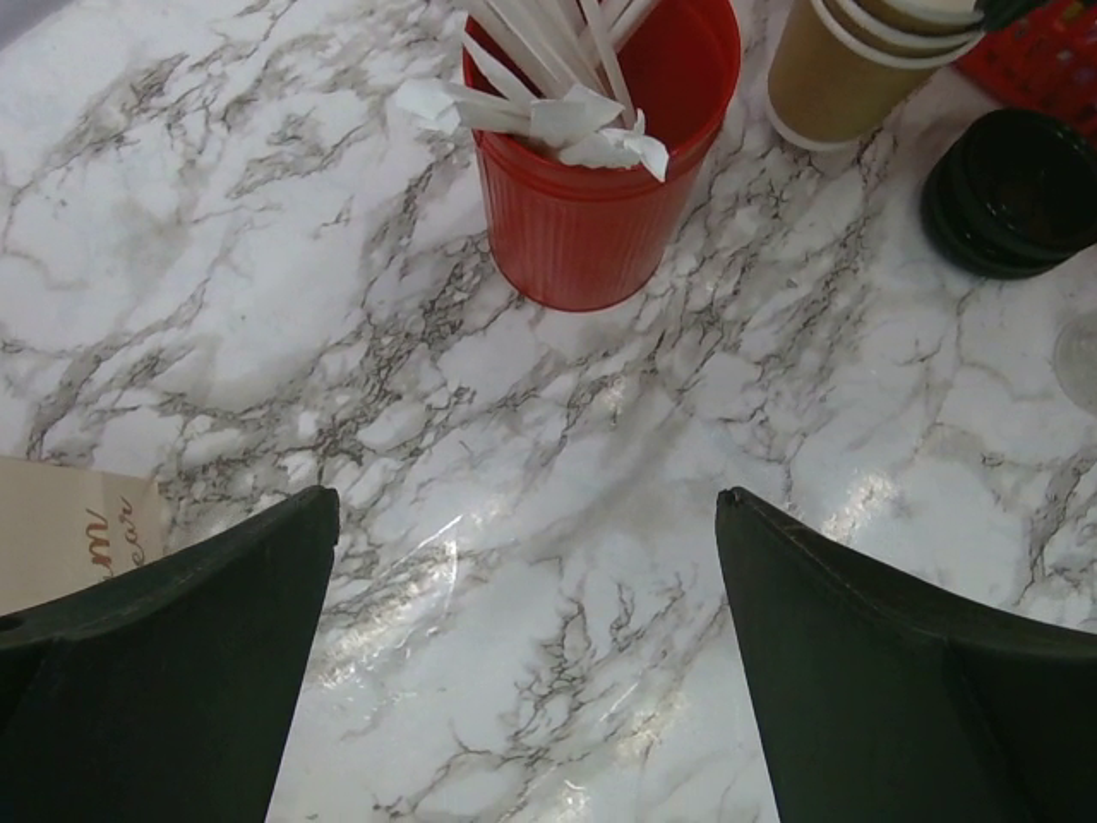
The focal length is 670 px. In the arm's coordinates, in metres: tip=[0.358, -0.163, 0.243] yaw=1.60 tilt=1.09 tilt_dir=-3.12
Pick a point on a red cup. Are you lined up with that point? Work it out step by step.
Red cup: at (576, 235)
Going straight down, the gripper lands at: (539, 542)
Error right in the picture ≈ 0.019 m
Error up in the picture ≈ 0.127 m
Picture right, in the arm's axes = (cos(yaw), sin(yaw)) = (cos(1.60), sin(1.60)) = (-0.029, 1.000)
Picture up, in the arm's axes = (-sin(yaw), cos(yaw)) = (-1.000, -0.029)
Move = error right × picture right + error up × picture up = 0.019 × (-0.029, 1.000) + 0.127 × (-1.000, -0.029) = (-0.128, 0.015) m
New position = tip + move = (0.358, -0.163) + (-0.128, 0.015) = (0.230, -0.148) m
Distance to move = √((-0.128)² + 0.015²) = 0.129 m
Lined up (within 0.02 m)? 0.129 ≥ 0.02, so no
